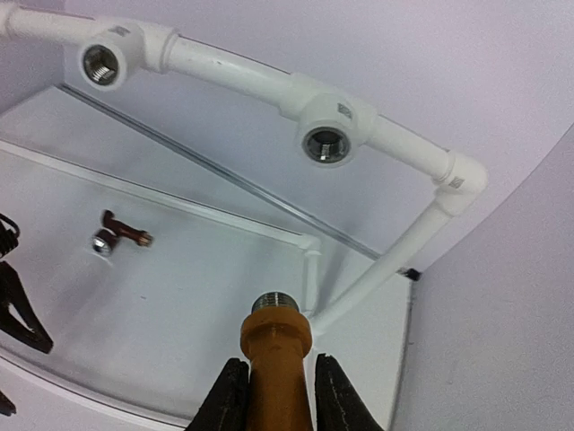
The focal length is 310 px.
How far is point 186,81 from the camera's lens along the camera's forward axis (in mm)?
613

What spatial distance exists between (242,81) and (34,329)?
268 millimetres

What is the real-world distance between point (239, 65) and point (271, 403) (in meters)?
0.18

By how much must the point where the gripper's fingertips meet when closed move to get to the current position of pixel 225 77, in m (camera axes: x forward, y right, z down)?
(0.087, -0.037, -0.139)

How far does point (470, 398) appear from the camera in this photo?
349 millimetres

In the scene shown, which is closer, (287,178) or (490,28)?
(490,28)

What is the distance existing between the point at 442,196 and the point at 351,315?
1.282ft

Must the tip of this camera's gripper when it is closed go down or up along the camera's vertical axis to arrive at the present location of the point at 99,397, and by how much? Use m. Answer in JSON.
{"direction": "down", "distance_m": 0.198}

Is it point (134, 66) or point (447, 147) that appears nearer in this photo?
point (134, 66)

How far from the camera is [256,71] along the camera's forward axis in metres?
0.18

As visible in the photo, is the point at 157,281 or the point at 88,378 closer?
the point at 88,378

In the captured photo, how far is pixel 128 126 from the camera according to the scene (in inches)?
27.63

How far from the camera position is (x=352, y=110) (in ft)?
0.60

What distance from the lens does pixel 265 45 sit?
0.51 metres

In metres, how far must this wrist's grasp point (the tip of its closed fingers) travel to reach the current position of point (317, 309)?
0.48

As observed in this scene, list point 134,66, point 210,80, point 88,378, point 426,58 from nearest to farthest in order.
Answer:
point 134,66, point 210,80, point 88,378, point 426,58

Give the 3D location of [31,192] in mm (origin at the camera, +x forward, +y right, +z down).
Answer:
(471, -490, -46)

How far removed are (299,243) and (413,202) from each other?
25.5cm

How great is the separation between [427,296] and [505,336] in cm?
27.1

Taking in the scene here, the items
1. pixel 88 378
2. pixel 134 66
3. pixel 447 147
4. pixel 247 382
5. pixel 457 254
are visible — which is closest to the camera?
pixel 247 382

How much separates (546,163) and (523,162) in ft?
0.16

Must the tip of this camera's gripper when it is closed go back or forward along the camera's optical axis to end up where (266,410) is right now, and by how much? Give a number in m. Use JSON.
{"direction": "back", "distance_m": 0.024}

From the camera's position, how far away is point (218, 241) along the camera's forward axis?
0.57 meters

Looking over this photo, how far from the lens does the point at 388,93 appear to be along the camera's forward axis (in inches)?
19.32

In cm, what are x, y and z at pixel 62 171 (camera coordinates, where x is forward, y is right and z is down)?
(52.9, -45.5, -9.4)

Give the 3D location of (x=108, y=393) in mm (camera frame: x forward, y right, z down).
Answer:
(335, -238, 246)

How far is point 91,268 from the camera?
1.447ft
